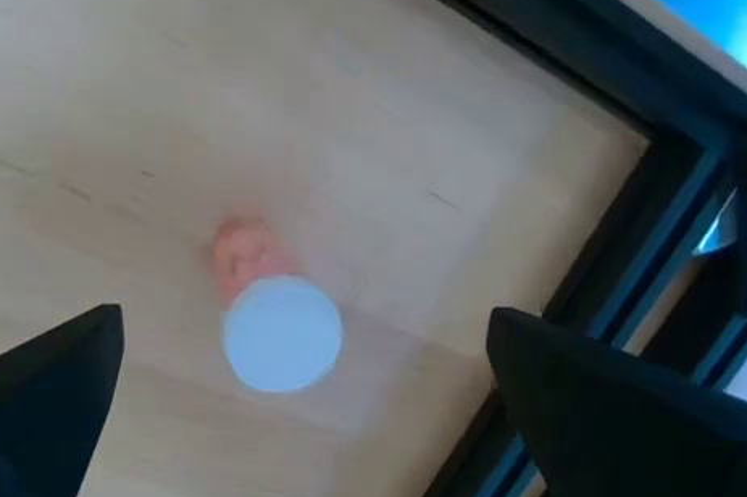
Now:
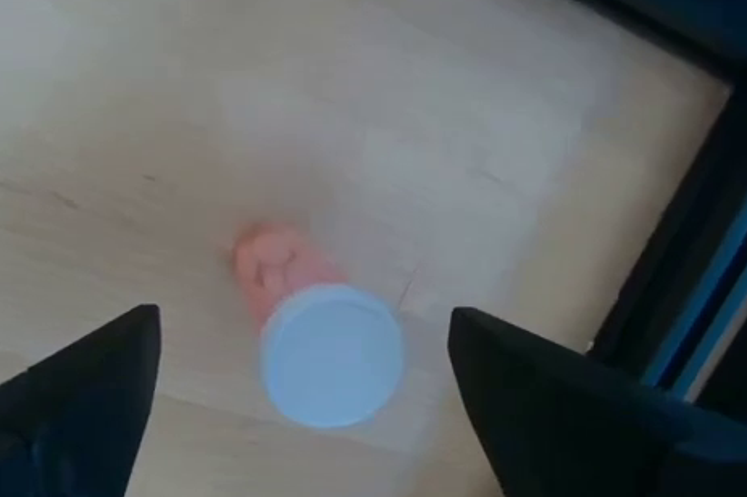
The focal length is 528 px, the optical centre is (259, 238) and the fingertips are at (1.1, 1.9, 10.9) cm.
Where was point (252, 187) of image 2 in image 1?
[232, 189]
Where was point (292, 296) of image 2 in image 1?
[255, 283]
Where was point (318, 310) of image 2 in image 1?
[274, 296]
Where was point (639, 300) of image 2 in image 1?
[563, 309]
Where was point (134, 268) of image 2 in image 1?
[123, 251]
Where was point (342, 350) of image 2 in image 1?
[290, 330]
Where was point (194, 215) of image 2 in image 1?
[180, 209]
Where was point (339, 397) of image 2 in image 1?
[284, 368]
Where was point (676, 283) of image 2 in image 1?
[591, 299]
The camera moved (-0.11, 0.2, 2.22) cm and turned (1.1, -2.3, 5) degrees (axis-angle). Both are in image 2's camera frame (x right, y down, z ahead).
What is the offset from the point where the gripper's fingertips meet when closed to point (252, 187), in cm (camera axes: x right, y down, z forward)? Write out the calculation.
Same point in image 1: (232, 189)
Lens distortion: small
Corrected for the turn = (232, 189) rotated by (-1.1, 2.3, -5) degrees = (250, 201)
Parallax in y = 201 - 187 = 14 px
Pixels from centre = 201 - 238 = -37 px
Depth = (focal length * move down - pixels from centre * move ahead) / parallax = (528 * 0.2 - (-37) * 2.22) / 14 = (105.6 - (-82.14)) / 14 = 187.74 / 14 = 13.4 cm
Right of the camera = (x - centre x) * depth / focal length = (252 - 259) * 13.4 / 528 = -0.2 cm
Down from the camera = (y - centre y) * depth / focal length = (187 - 238) * 13.4 / 528 = -1.3 cm
Offset = (right, down, depth) - fingertips = (-0.2, -1.3, 13.4) - (1.1, 1.9, 10.9) = (-1.3, -3.2, 2.5) cm
Between the fingers? no
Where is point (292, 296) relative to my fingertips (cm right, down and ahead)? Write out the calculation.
Same point in image 1: (255, 283)
Lens distortion: small
Corrected for the turn = (255, 283) rotated by (-1.1, 2.3, -5) degrees = (281, 293)
Parallax in x = 281 - 292 = -11 px
Pixels from centre = 281 - 259 = 22 px
Depth = (focal length * move right - pixels from centre * move ahead) / parallax = (528 * (-0.11) - 22 * 2.22) / (-11) = (-58.08 - 48.84) / (-11) = -106.92 / (-11) = 9.7 cm
Right of the camera = (x - centre x) * depth / focal length = (292 - 259) * 9.7 / 528 = 0.6 cm
Down from the camera = (y - centre y) * depth / focal length = (296 - 238) * 9.7 / 528 = 1.1 cm
Offset = (right, down, depth) - fingertips = (0.6, 1.1, 9.7) - (1.1, 1.9, 10.9) = (-0.5, -0.8, -1.2) cm
Between the fingers? maybe
